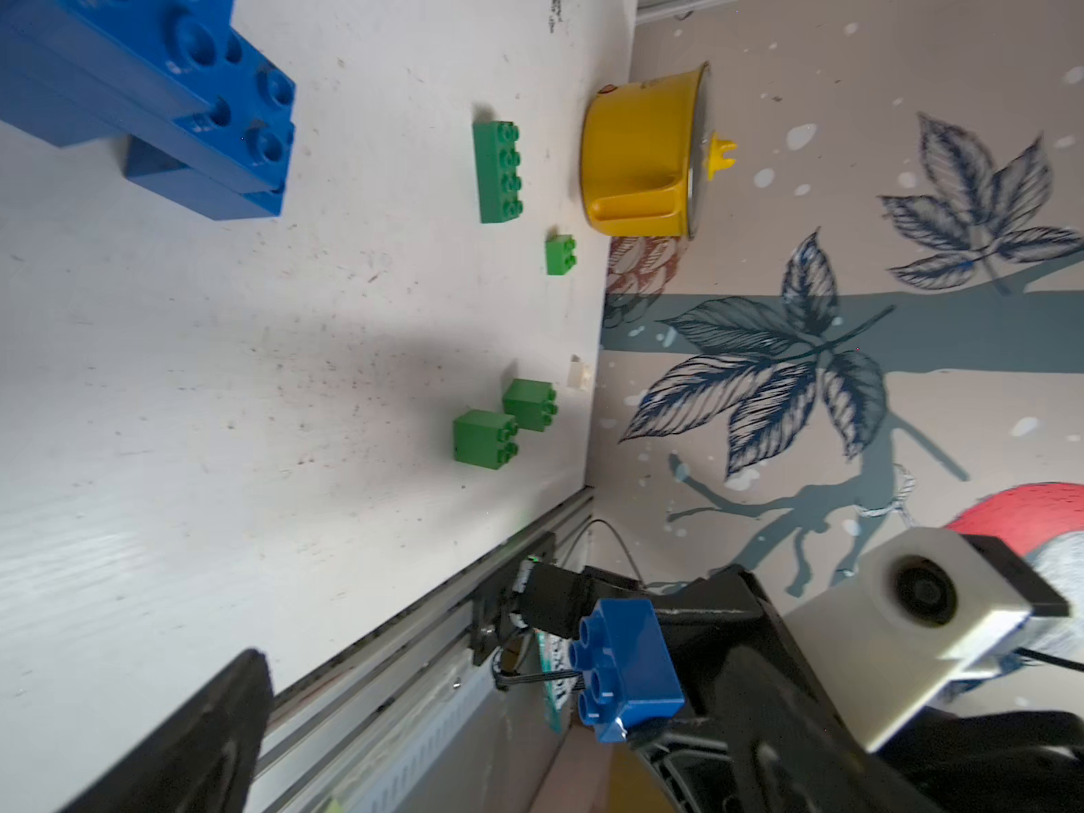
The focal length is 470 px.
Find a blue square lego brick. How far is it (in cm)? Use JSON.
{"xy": [630, 694], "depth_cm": 14.1}
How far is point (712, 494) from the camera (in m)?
0.696
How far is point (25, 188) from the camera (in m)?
0.133
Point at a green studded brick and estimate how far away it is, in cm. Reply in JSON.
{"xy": [484, 429], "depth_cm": 34.8}
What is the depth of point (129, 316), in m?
0.160
